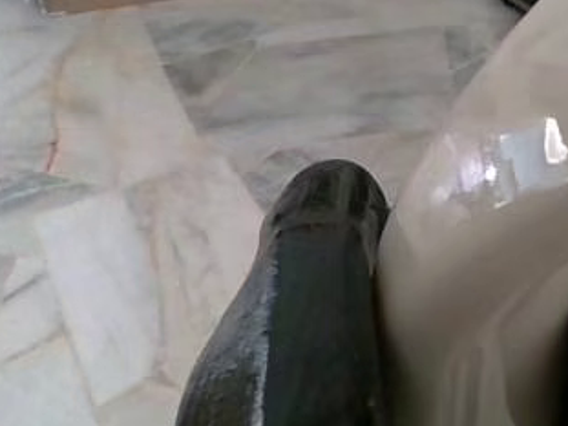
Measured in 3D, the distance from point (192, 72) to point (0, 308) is 22.4 in.
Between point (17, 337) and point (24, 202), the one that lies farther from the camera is point (24, 202).
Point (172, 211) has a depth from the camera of 44.5 in.
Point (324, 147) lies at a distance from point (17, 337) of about 21.0 in.
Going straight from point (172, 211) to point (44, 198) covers 8.1 in.
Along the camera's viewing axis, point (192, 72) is 54.7 in out.
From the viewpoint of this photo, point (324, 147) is 47.5 in away.
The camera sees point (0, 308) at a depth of 40.5 in.
